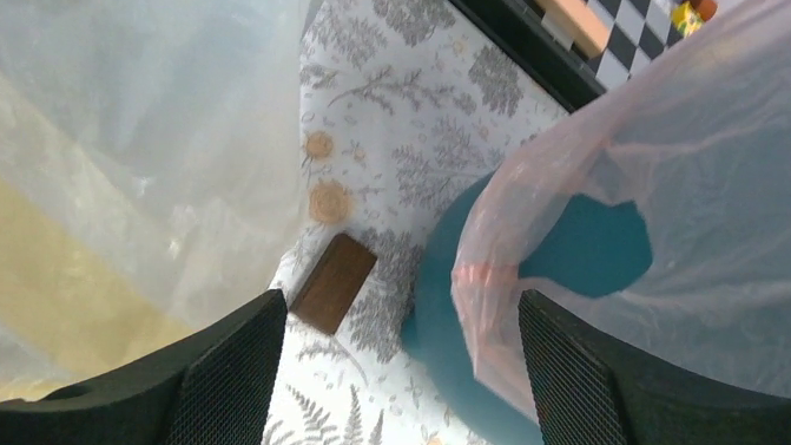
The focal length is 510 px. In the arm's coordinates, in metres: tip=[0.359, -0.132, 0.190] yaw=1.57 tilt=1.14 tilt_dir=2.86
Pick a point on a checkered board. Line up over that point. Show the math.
Checkered board: at (615, 65)
Where the gripper would land: (247, 311)
Error right in the image ≈ 0.304 m
Error up in the image ≈ 0.226 m
Image right, in the arm's axes = (cos(yaw), sin(yaw)) = (cos(1.57), sin(1.57)) = (0.001, 1.000)
Image up, in the arm's axes = (-sin(yaw), cos(yaw)) = (-1.000, 0.001)
Move = error right × image right + error up × image up = 0.304 × (0.001, 1.000) + 0.226 × (-1.000, 0.001) = (-0.226, 0.304) m
Goal = tip + move = (0.359, -0.132) + (-0.226, 0.304) = (0.133, 0.172) m
Distance to move = √((-0.226)² + 0.304²) = 0.379 m
Lined up before moving (within 0.02 m)? 0.379 ≥ 0.02, so no
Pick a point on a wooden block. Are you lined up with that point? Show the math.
Wooden block: at (323, 301)
Where the gripper would land: (247, 311)
Error right in the image ≈ 0.041 m
Error up in the image ≈ 0.007 m
Image right, in the arm's axes = (cos(yaw), sin(yaw)) = (cos(1.57), sin(1.57)) = (0.001, 1.000)
Image up, in the arm's axes = (-sin(yaw), cos(yaw)) = (-1.000, 0.001)
Move = error right × image right + error up × image up = 0.041 × (0.001, 1.000) + 0.007 × (-1.000, 0.001) = (-0.007, 0.041) m
Goal = tip + move = (0.359, -0.132) + (-0.007, 0.041) = (0.352, -0.091) m
Distance to move = √((-0.007)² + 0.041²) = 0.042 m
Lined up (within 0.02 m)? 0.042 ≥ 0.02, so no
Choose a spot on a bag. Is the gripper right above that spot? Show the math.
Bag: at (109, 189)
Where the gripper would land: (247, 311)
Error right in the image ≈ -0.078 m
Error up in the image ≈ 0.023 m
Image right, in the arm's axes = (cos(yaw), sin(yaw)) = (cos(1.57), sin(1.57)) = (0.001, 1.000)
Image up, in the arm's axes = (-sin(yaw), cos(yaw)) = (-1.000, 0.001)
Move = error right × image right + error up × image up = -0.078 × (0.001, 1.000) + 0.023 × (-1.000, 0.001) = (-0.023, -0.078) m
Goal = tip + move = (0.359, -0.132) + (-0.023, -0.078) = (0.336, -0.210) m
Distance to move = √((-0.023)² + (-0.078)²) = 0.081 m
Lined up (within 0.02 m)? 0.081 ≥ 0.02, so no
